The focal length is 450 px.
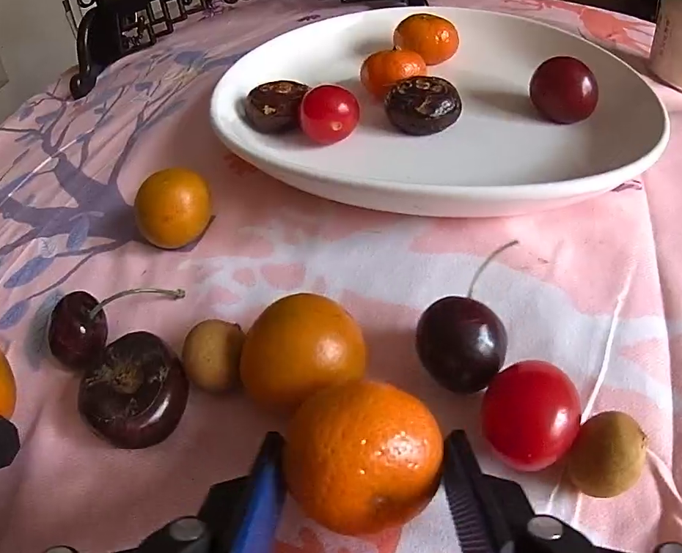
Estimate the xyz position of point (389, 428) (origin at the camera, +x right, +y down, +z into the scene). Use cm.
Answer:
(1.1, 3.4, 9.8)

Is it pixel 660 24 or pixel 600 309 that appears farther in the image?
pixel 660 24

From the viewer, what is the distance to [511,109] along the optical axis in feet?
0.789

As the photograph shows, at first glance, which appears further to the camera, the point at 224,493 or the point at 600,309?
the point at 600,309

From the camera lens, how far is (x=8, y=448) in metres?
0.111

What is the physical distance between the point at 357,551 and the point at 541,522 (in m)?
0.058

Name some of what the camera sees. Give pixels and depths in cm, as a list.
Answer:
- dimpled mandarin (364, 456): 9.4 cm
- red cherry tomato (529, 416): 10.2 cm
- bigger smooth orange fruit (302, 350): 12.0 cm

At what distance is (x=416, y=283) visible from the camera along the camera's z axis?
165 millimetres

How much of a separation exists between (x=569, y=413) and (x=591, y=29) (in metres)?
0.462

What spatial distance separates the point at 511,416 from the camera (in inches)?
4.09

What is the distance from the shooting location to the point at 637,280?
6.04 inches

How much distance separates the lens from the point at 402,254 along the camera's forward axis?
0.175m

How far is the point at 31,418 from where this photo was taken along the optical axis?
0.485 feet

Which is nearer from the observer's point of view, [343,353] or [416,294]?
[343,353]

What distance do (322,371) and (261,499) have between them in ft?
0.135

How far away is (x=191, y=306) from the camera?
0.175 metres

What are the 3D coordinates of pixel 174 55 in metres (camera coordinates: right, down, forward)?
(-0.173, -0.233, 0.407)

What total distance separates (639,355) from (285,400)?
4.74 inches
